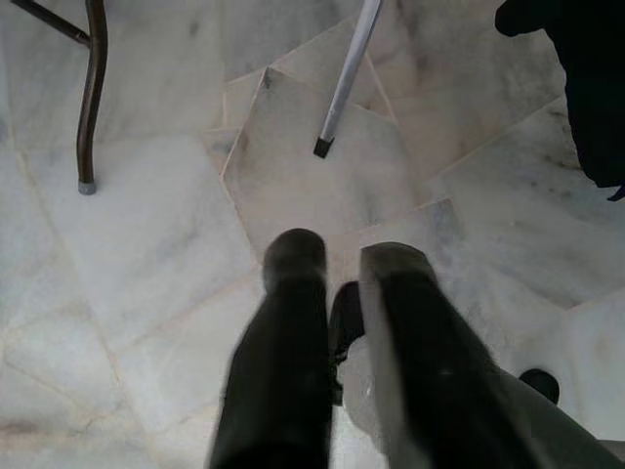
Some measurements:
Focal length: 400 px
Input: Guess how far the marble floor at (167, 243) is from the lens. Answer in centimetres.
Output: approx. 65.6 centimetres
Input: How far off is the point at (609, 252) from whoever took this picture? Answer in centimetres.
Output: approx. 65.2 centimetres
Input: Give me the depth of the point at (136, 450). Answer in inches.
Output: approx. 25.1 inches
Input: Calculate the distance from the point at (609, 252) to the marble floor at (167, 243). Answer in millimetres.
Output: approx. 732 millimetres
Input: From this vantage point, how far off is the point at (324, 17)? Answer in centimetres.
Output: approx. 67.6 centimetres
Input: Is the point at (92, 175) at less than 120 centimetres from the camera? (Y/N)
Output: Y
